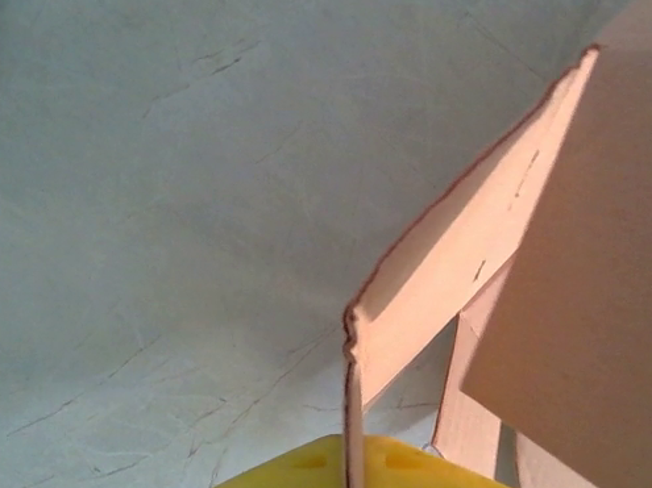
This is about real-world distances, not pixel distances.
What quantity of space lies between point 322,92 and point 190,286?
6.9 centimetres

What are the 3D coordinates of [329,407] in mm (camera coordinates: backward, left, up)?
(-156, -1, -50)

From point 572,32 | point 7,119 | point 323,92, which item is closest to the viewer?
point 7,119

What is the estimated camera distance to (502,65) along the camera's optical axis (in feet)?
0.57

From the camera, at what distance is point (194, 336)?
14.7cm

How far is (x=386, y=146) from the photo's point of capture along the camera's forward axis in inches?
6.40

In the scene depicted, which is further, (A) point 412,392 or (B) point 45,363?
(A) point 412,392

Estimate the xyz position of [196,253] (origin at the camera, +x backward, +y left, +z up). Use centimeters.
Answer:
(-14.7, 3.6, -0.3)

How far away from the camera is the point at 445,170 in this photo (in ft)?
0.55

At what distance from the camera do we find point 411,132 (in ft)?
0.54

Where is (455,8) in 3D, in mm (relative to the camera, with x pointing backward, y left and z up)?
(-169, -42, 77)

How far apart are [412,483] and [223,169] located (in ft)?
0.34

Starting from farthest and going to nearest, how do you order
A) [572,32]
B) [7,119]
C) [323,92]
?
[572,32]
[323,92]
[7,119]

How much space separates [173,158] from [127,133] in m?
0.01

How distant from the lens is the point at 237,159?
15.1 centimetres

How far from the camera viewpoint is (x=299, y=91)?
156 millimetres

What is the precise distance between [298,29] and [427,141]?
52 millimetres

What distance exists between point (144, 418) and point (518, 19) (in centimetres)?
17.3

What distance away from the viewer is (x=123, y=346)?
5.59 inches

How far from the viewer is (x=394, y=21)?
0.537 ft

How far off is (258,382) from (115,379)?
0.128ft

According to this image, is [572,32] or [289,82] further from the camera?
[572,32]
